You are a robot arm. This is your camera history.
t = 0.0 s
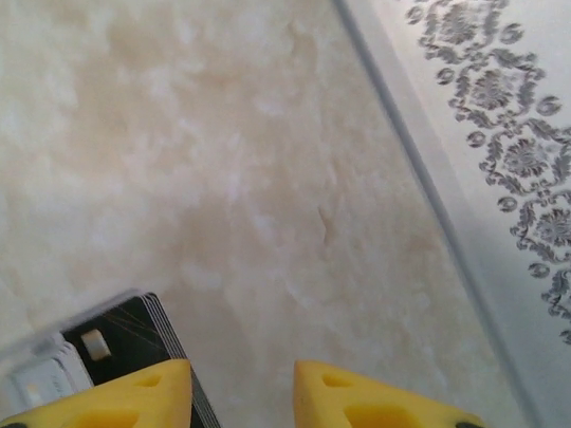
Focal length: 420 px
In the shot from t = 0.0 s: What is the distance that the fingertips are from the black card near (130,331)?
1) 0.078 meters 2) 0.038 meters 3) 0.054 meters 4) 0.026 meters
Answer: 1
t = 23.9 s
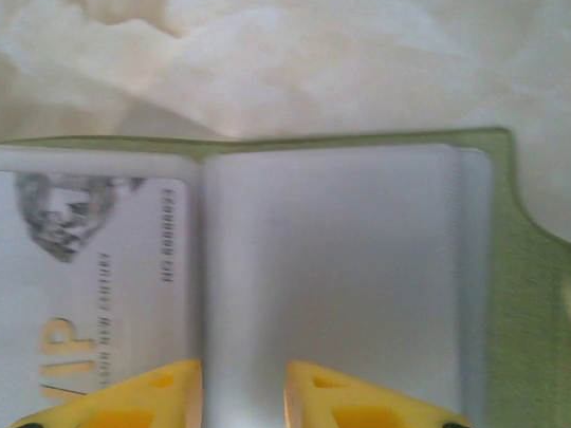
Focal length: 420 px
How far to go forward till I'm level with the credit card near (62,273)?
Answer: 0.021 meters.
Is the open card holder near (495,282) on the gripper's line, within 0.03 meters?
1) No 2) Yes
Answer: 1
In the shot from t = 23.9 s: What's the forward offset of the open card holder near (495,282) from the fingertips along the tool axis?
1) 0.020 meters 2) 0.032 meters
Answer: 1
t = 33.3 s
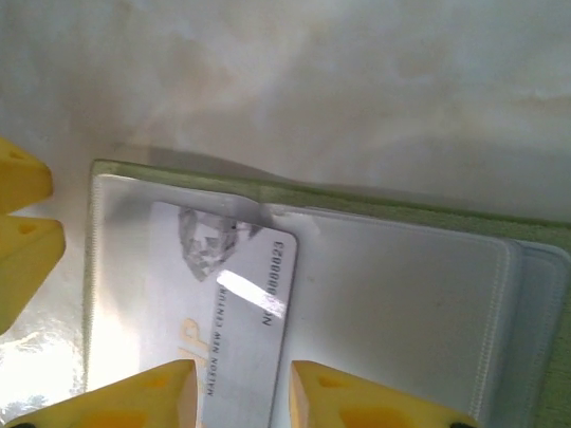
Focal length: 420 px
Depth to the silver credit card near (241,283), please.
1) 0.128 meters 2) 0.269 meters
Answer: 1
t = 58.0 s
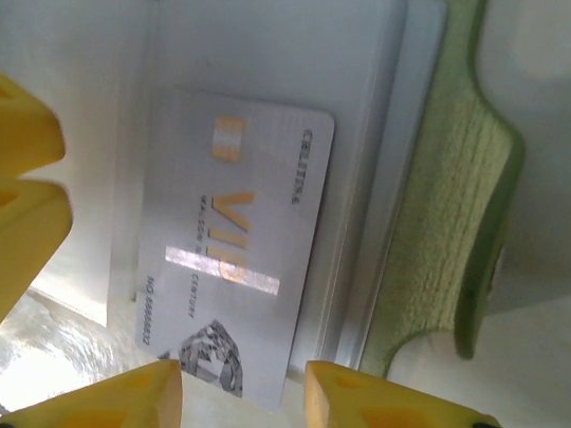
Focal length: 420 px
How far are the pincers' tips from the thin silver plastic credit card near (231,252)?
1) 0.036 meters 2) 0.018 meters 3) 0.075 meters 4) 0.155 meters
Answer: 1
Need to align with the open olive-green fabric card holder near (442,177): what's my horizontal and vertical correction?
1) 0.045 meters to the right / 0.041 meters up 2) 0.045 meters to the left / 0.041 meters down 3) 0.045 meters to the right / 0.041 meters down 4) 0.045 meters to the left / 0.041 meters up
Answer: 1
